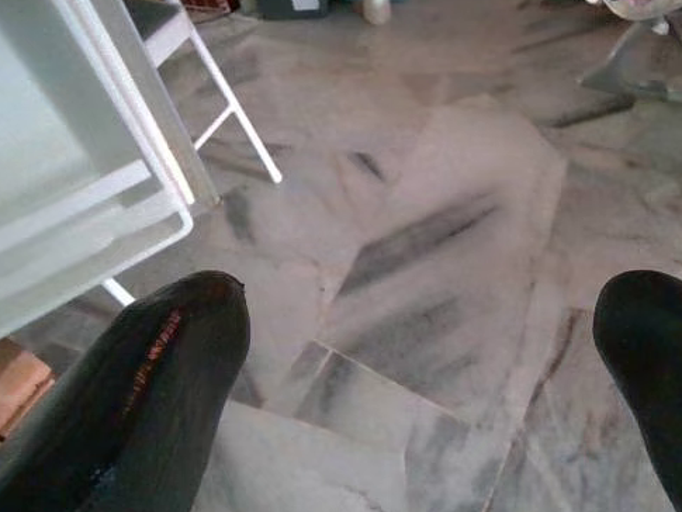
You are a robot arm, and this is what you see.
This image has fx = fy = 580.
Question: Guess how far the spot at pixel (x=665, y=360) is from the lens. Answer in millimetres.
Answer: The spot at pixel (x=665, y=360) sits about 79 millimetres away.

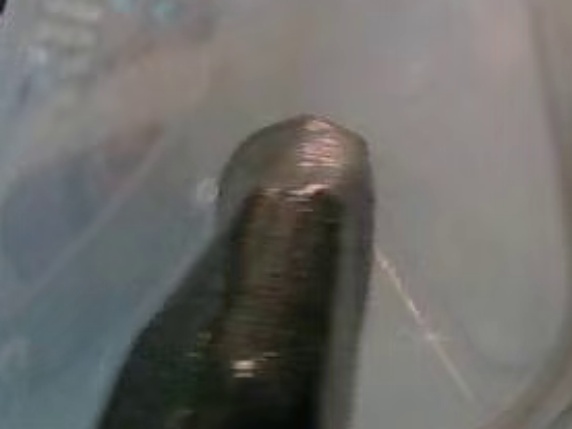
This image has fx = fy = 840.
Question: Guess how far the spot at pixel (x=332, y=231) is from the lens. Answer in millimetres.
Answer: The spot at pixel (x=332, y=231) sits about 76 millimetres away.

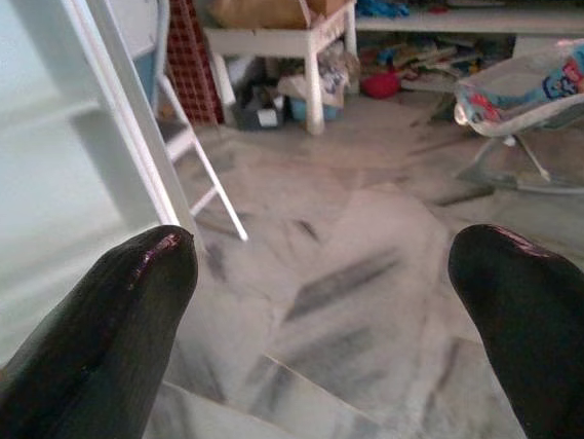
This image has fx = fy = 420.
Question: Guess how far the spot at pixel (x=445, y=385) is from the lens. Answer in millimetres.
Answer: The spot at pixel (x=445, y=385) sits about 835 millimetres away.

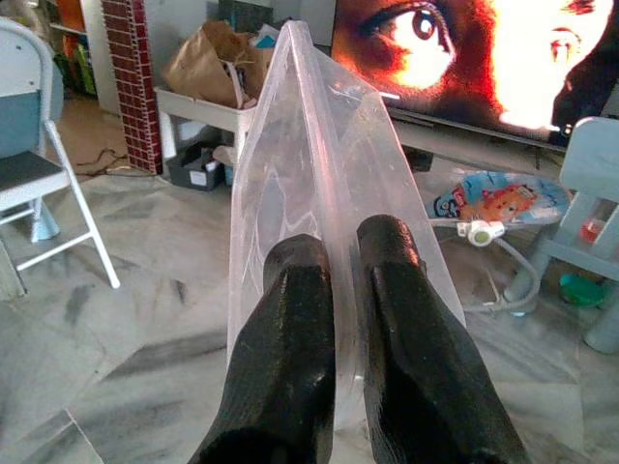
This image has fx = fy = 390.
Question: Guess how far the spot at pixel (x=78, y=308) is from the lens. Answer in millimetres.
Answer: The spot at pixel (x=78, y=308) sits about 1067 millimetres away.

